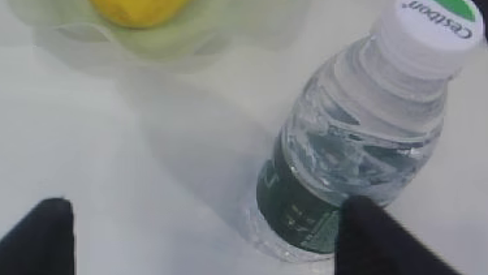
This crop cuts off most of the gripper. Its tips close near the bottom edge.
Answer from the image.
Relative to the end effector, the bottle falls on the right.
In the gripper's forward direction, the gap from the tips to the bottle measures 12.0 centimeters.
